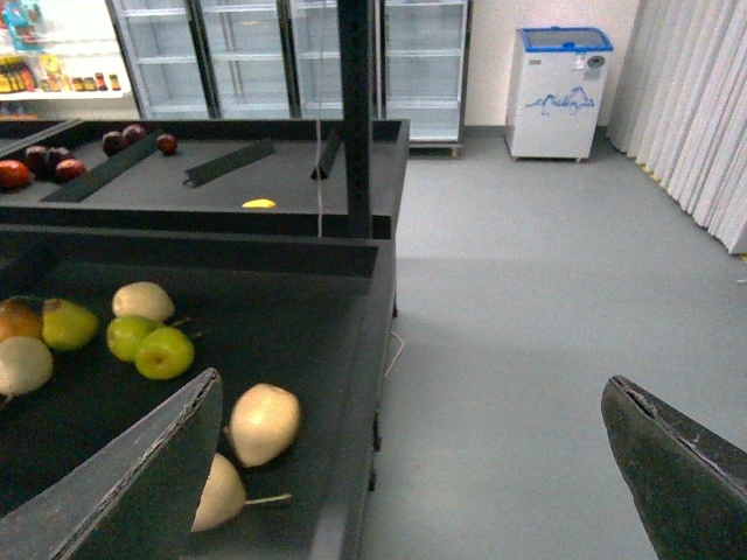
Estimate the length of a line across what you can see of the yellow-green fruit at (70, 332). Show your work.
Real span ≈ 7.2 cm
Opposite edges: (70, 302), (70, 350)
Apparent span = 350 - 302 = 48 px
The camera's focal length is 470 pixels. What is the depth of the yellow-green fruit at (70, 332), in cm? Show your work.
Distance = focal length * real span / apparent span = 470 * 7.2 / 48 = 70.5 cm
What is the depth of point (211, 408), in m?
0.094
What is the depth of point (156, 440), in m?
0.075
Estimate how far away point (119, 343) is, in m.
0.646
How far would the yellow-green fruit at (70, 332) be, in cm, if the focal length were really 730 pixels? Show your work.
Distance = focal length * real span / apparent span = 730 * 7.2 / 48 = 109.5 cm
